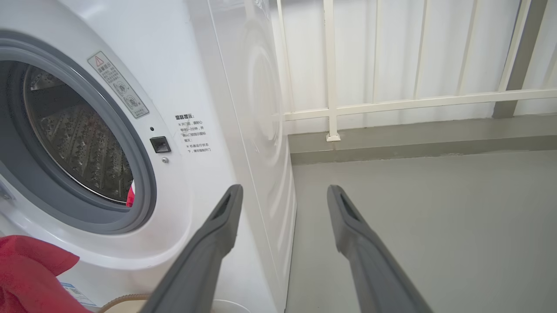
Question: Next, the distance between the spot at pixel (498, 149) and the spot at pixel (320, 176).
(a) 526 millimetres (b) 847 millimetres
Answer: (b)

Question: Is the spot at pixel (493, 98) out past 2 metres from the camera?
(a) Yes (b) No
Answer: (b)

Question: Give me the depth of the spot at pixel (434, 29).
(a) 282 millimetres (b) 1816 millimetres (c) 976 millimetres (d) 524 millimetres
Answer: (c)

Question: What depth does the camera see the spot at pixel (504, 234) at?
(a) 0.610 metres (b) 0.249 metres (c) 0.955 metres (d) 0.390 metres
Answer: (a)

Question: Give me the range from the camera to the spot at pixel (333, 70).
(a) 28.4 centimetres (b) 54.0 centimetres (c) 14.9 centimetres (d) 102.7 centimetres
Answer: (d)

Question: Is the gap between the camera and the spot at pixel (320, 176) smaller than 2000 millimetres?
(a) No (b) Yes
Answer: (b)

